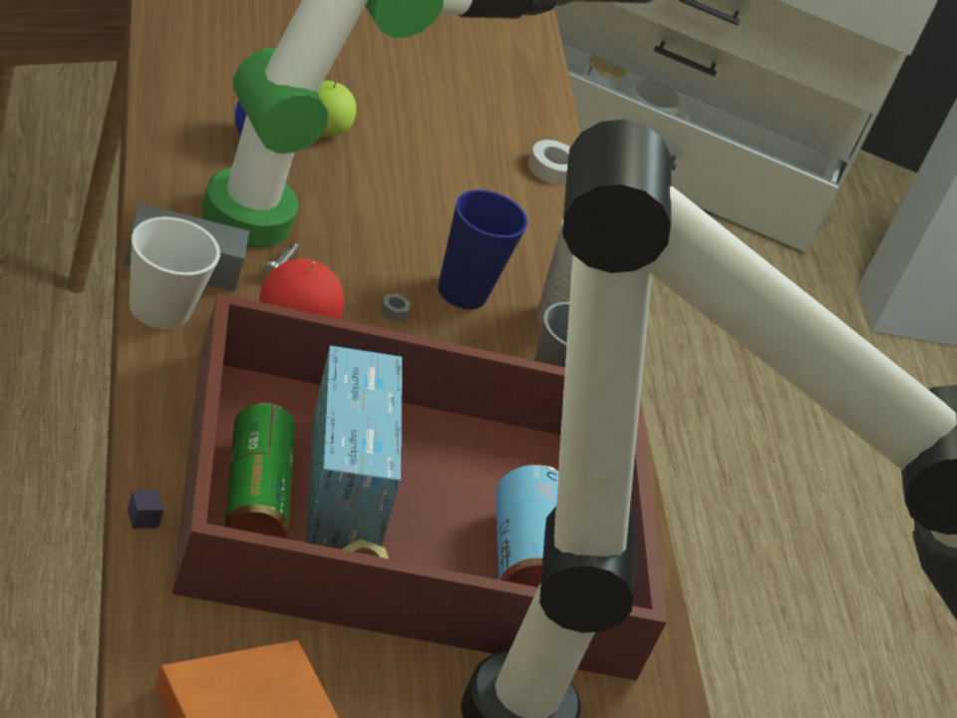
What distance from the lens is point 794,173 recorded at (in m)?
3.868

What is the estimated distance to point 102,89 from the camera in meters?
3.713

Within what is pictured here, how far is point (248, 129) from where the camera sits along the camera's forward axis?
6.875ft

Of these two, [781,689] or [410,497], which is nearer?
[410,497]

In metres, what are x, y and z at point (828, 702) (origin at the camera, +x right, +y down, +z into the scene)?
(0.498, 0.488, 3.124)

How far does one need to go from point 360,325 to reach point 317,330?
3.9 cm

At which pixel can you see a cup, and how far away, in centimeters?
[478,246], 211.8 centimeters

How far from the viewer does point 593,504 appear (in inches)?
62.99

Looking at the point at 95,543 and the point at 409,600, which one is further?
the point at 95,543

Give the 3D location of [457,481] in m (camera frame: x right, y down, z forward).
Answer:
(-0.019, 0.110, 1.983)

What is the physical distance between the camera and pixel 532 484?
6.271ft

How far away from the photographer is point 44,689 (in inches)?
107.63

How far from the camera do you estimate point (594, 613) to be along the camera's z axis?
1.654 m

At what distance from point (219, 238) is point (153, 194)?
128 mm

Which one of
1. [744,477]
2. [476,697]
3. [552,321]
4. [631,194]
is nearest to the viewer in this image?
[631,194]

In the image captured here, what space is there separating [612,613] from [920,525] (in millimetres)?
239

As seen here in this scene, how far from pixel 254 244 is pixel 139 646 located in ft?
1.756

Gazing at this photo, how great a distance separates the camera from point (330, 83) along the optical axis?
230.9 centimetres

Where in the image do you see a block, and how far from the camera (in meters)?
[145, 509], 1.817 meters
